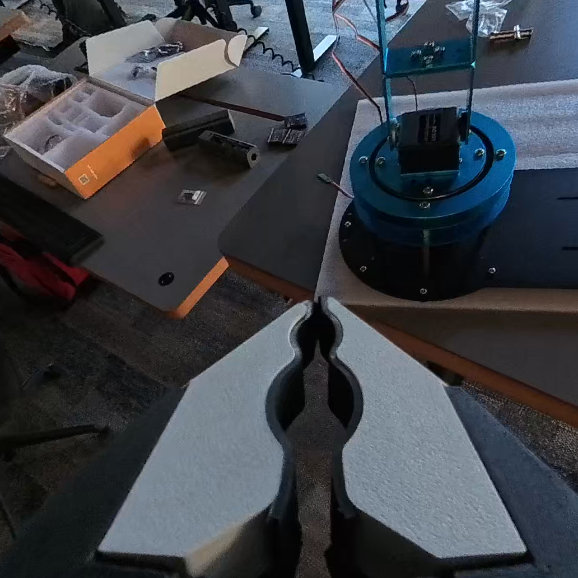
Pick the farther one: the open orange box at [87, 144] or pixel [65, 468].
Pixel [65, 468]
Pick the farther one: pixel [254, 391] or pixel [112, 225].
Pixel [112, 225]
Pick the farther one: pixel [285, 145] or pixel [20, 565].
Pixel [285, 145]
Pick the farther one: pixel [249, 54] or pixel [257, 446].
Pixel [249, 54]
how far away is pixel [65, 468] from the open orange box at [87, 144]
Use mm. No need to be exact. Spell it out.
One thousand seventy-two millimetres
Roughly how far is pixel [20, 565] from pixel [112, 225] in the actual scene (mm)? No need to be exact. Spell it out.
One thousand one hundred thirty-four millimetres
